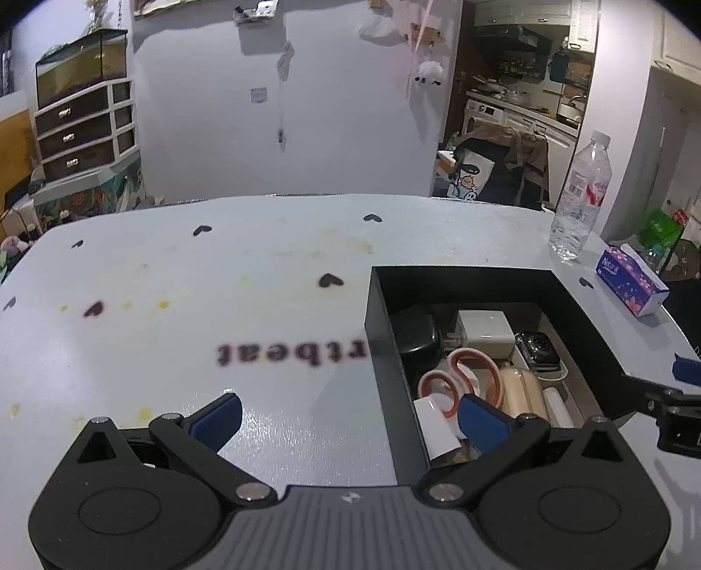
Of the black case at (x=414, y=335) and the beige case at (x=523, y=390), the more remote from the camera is the black case.
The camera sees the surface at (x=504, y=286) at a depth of 11.8 inches.
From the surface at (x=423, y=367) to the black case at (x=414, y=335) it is 1.0 inches.
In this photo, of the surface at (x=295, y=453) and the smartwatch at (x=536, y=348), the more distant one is the smartwatch at (x=536, y=348).
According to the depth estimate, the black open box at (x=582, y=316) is 9.8 inches from the camera.
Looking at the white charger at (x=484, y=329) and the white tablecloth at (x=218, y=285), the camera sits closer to the white charger.
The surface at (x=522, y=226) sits 20.5 inches from the camera.
